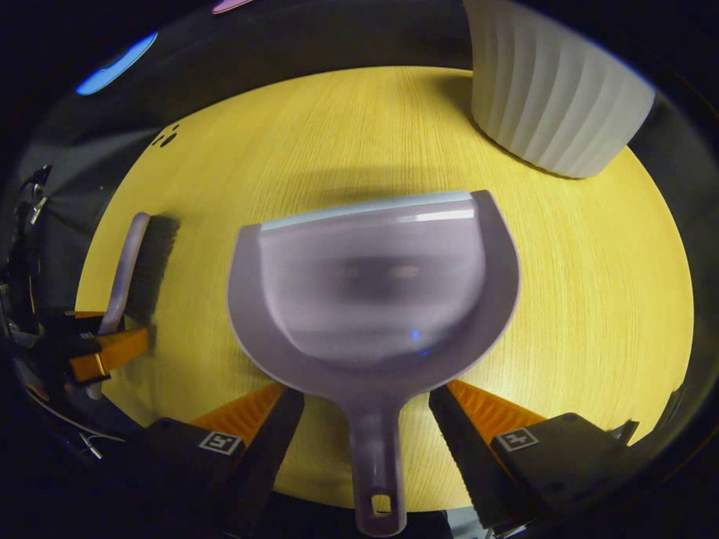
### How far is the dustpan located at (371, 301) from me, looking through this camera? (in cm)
~14.7 cm

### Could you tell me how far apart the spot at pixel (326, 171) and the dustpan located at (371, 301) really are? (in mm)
~150 mm

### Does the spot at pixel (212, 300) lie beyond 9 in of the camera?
No

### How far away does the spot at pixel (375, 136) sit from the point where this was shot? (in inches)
~9.3 in

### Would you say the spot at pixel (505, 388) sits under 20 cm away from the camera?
Yes

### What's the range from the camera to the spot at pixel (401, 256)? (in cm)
~14.9 cm

